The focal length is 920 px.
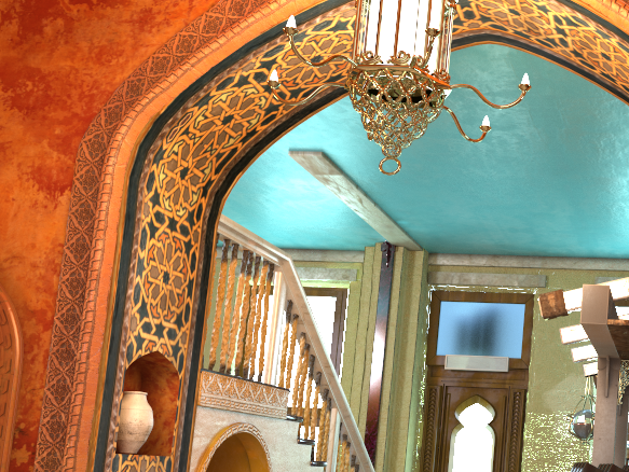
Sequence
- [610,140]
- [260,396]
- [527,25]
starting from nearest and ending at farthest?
[527,25]
[260,396]
[610,140]

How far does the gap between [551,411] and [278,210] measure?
447 cm

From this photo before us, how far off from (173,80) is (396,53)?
199cm

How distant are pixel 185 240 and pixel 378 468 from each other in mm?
6675

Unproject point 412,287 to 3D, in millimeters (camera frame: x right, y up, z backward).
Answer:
(1314, -688, -13119)

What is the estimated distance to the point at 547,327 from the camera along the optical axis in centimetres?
1262

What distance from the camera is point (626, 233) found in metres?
11.1

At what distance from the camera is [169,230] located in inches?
257

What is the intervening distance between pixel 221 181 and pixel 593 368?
14.7ft

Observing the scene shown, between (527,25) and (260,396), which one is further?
(260,396)

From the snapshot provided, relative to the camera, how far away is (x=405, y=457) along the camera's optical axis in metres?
12.5

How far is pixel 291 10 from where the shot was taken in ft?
19.5

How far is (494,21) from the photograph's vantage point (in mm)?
6379

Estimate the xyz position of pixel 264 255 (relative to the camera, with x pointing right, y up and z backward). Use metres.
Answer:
(-0.38, -0.17, -7.97)

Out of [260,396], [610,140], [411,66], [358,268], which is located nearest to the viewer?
[411,66]

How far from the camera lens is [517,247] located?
1251 centimetres

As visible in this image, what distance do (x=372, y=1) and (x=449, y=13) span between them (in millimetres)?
360

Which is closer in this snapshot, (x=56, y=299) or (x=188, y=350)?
(x=56, y=299)

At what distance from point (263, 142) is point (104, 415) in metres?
2.24

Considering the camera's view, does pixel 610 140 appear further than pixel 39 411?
Yes

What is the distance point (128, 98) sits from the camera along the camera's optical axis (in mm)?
6170

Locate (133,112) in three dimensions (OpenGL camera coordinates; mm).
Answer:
(-1001, 685, -6052)

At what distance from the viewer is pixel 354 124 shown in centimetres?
890
